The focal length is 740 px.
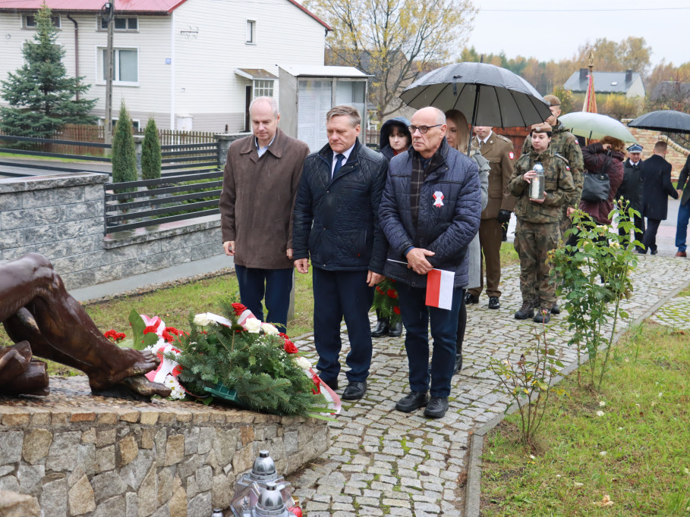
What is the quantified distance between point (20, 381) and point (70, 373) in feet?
9.89

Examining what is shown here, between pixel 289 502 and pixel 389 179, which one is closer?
pixel 289 502

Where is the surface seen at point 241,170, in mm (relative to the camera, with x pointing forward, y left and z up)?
(5689, 798, 679)

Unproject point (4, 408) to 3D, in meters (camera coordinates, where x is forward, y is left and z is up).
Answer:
(2.77, 1.27, -0.56)

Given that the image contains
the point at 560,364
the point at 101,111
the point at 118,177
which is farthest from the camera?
the point at 101,111

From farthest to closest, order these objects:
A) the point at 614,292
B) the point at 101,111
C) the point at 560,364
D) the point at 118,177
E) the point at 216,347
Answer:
the point at 101,111
the point at 118,177
the point at 614,292
the point at 560,364
the point at 216,347

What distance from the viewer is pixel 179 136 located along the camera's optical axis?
2614 centimetres

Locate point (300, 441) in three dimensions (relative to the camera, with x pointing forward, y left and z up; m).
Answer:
(4.37, 0.26, -1.08)

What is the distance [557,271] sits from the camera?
229 inches

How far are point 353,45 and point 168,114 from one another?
10.5 metres

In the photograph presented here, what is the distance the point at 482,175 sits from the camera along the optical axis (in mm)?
5968

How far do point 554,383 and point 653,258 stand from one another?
7268 millimetres

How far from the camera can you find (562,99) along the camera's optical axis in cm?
4569

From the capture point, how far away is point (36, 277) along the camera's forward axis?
3016 mm

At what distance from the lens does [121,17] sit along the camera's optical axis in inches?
1250

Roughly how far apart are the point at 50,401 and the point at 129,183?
22.1 ft

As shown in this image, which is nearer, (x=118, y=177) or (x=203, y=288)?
(x=203, y=288)

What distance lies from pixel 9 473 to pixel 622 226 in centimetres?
462

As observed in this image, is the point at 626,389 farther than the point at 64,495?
Yes

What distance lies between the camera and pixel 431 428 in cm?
515

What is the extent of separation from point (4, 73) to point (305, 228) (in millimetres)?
33584

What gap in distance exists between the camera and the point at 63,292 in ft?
10.4

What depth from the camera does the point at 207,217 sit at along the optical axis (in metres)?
11.0
